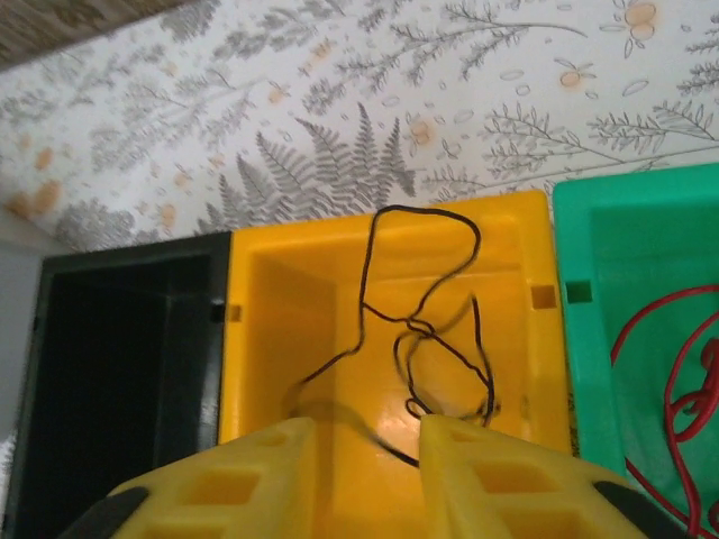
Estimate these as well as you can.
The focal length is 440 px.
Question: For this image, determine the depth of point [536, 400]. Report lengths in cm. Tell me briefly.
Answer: Relative to the camera, point [536, 400] sits at a depth of 12.6 cm.

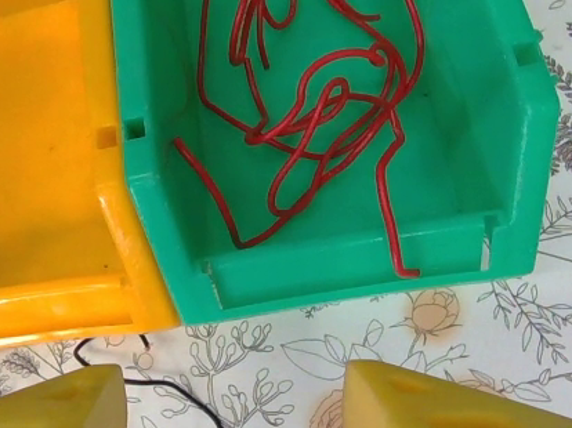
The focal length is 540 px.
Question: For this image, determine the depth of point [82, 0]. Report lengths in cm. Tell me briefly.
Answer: Relative to the camera, point [82, 0] sits at a depth of 16.9 cm.

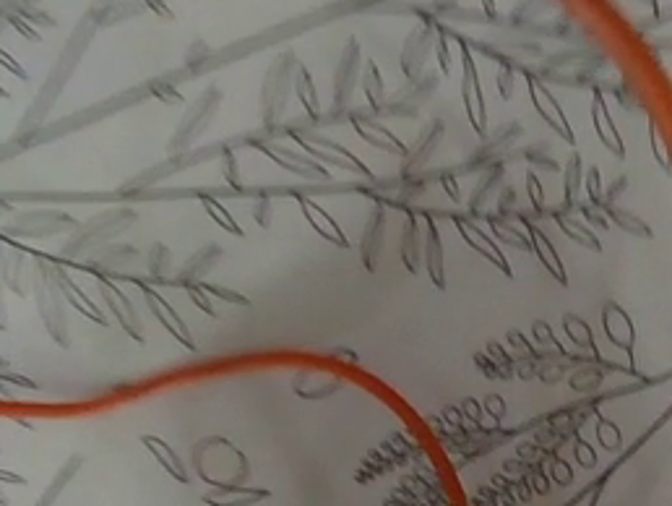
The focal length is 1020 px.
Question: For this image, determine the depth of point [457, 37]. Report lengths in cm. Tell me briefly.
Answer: Relative to the camera, point [457, 37] sits at a depth of 10.9 cm.

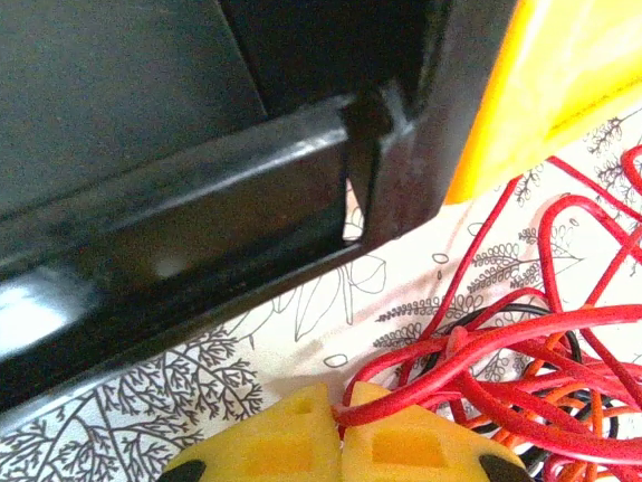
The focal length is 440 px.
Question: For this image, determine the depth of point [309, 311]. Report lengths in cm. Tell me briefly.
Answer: Relative to the camera, point [309, 311] sits at a depth of 9.4 cm.

